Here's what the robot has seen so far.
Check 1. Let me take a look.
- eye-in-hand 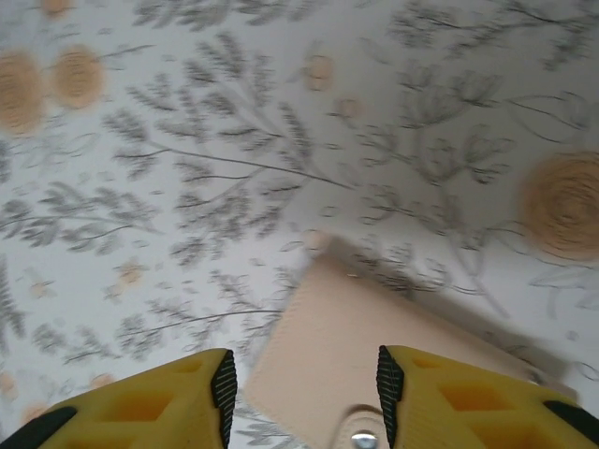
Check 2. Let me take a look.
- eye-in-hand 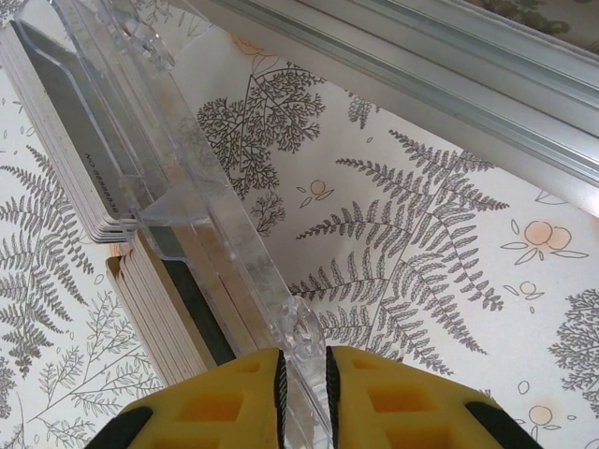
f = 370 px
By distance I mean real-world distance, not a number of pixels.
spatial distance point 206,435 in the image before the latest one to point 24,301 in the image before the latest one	19.3 centimetres
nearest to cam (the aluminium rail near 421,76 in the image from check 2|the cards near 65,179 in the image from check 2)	the cards
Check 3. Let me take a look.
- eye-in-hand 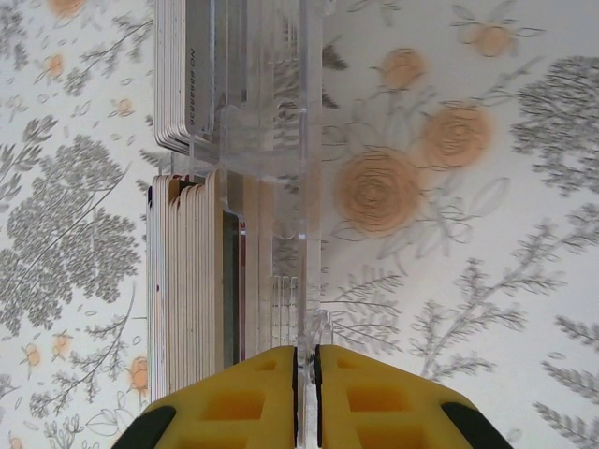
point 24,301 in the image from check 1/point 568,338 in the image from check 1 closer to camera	point 568,338 in the image from check 1
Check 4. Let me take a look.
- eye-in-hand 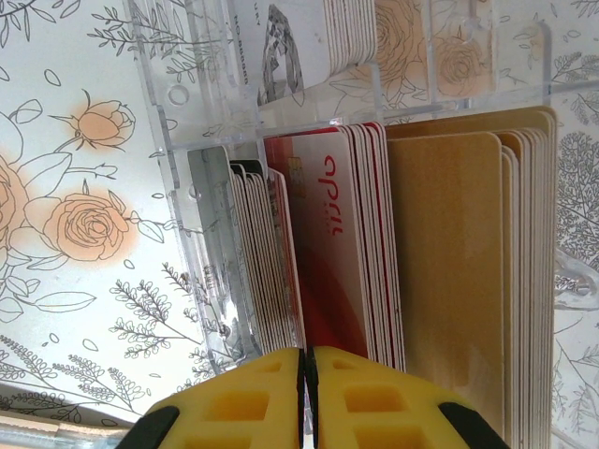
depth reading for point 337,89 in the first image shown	14.4 centimetres
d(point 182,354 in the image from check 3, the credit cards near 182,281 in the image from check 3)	2.1 centimetres
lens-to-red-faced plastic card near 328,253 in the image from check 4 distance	9.9 centimetres
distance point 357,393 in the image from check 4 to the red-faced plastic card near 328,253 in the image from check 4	3.8 centimetres
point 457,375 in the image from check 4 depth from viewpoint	8.9 centimetres
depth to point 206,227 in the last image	15.1 centimetres
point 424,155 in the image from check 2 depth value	16.7 centimetres
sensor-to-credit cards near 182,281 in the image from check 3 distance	10.5 centimetres
